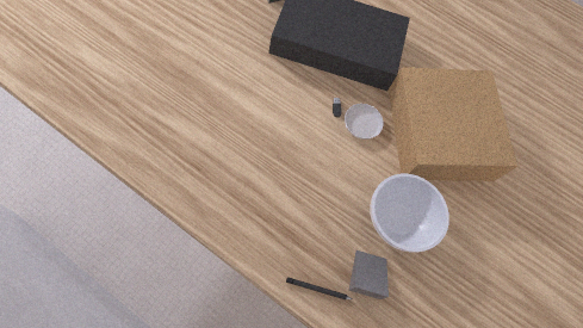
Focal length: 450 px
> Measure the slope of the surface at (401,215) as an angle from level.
about 0°
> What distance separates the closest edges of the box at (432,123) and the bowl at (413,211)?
about 10 mm
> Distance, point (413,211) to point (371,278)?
about 142 mm
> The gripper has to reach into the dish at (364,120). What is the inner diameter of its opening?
about 68 mm
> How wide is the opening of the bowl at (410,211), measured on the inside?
about 114 mm
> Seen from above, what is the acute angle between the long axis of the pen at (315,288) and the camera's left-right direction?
about 14°
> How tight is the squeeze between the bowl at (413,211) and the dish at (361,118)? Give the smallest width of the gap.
about 90 mm
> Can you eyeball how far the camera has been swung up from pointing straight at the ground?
about 23°
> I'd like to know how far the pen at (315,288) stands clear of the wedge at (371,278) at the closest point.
about 8 mm
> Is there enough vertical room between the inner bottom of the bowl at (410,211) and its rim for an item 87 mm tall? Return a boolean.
false
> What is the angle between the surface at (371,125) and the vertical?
about 88°
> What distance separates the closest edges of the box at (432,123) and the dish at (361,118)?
about 24 mm
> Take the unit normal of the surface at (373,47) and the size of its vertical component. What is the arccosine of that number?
about 0°
